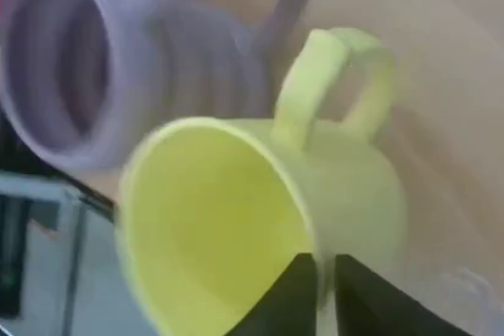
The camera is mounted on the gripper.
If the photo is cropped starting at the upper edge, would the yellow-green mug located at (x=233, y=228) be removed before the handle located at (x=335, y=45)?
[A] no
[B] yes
[A] no
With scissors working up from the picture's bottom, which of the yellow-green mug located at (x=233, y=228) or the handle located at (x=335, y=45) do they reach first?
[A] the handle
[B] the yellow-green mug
[B] the yellow-green mug
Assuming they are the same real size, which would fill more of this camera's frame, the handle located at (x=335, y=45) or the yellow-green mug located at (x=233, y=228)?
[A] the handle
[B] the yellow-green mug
[A] the handle
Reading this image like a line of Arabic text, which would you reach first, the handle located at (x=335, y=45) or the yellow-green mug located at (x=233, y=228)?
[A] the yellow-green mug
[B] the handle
[B] the handle
